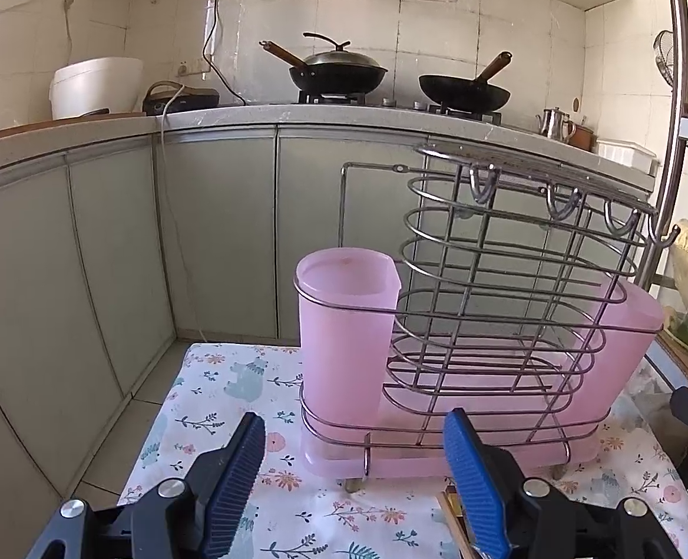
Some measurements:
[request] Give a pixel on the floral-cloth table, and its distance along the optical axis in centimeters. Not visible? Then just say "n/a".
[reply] x=306, y=553, 19.2 centimeters
